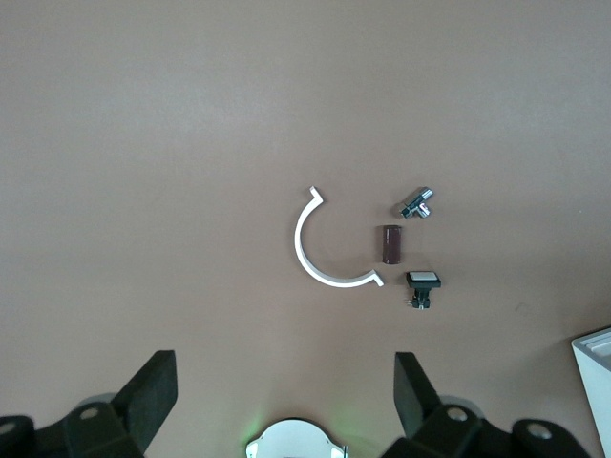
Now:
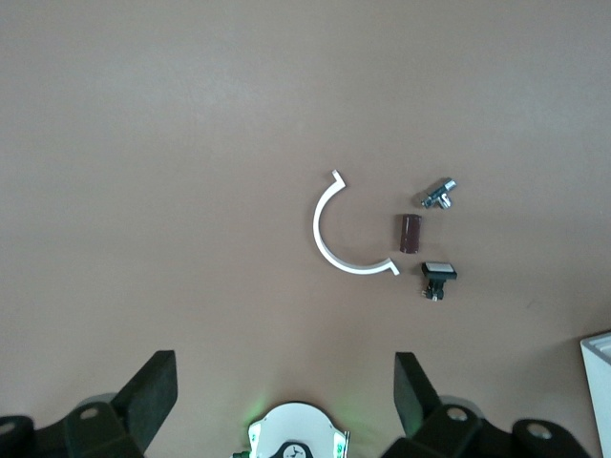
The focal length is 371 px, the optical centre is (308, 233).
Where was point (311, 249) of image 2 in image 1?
[295, 266]
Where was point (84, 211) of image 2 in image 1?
[71, 241]
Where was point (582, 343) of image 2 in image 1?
[574, 343]
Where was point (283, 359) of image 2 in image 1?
[275, 376]
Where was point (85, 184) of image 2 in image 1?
[70, 215]
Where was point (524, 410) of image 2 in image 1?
[522, 412]
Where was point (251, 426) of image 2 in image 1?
[248, 446]
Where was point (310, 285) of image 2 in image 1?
[297, 301]
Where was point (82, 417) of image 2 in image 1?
on the gripper
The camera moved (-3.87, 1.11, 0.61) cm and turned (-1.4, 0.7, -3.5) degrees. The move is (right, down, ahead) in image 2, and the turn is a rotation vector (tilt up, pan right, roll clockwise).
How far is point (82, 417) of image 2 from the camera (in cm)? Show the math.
Same point in image 1: it moves with the camera, so can't triangulate
Estimated depth ≈ 10.2 cm
